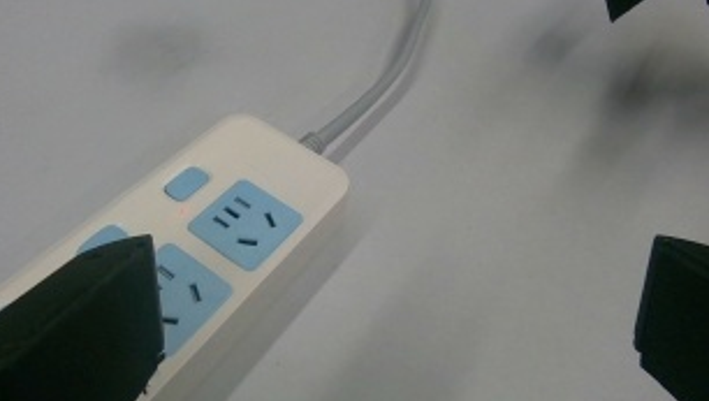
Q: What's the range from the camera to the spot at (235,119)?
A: 239 mm
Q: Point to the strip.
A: (209,237)
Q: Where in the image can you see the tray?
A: not visible
